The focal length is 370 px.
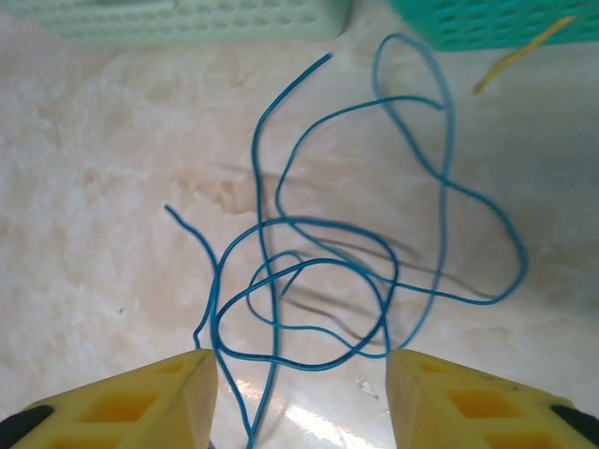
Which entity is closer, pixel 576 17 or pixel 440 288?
pixel 576 17

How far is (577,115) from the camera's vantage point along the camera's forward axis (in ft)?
0.545

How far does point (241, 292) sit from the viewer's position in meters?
0.222

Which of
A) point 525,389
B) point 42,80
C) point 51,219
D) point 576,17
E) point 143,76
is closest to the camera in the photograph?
point 525,389

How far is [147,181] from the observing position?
0.867ft

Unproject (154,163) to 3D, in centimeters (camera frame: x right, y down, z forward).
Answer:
(-10.4, -4.7, 26.4)

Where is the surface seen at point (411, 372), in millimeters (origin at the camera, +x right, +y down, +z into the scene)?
(23, 30, 76)

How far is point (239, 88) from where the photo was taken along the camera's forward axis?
0.242 meters

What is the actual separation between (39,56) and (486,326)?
1.377ft

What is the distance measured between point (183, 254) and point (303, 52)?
150 millimetres

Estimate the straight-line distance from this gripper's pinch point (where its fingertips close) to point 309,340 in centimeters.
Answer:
11.2

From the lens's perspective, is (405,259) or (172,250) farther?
(172,250)

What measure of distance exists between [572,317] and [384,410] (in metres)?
0.095

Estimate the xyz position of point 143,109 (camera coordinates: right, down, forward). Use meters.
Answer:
(-0.117, -0.089, 0.275)

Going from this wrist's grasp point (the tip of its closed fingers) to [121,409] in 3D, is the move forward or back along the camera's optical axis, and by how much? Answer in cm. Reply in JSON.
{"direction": "back", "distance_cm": 2.1}

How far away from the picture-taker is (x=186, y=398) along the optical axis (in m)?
0.073

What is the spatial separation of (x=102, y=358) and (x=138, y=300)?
0.170 ft

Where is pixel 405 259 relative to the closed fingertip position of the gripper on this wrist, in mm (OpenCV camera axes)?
(53, -19, 95)

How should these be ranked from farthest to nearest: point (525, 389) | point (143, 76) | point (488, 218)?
1. point (143, 76)
2. point (488, 218)
3. point (525, 389)

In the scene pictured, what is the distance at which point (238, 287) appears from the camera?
0.224 metres

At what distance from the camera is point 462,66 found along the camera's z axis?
0.188 metres

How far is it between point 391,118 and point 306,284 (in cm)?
10.3

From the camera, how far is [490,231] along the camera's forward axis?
17.4 centimetres

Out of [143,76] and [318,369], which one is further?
[143,76]

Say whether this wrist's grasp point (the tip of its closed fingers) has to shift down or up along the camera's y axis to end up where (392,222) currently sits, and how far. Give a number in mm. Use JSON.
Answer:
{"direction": "up", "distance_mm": 39}

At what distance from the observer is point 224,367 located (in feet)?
0.722

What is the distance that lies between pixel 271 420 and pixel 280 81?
201 millimetres
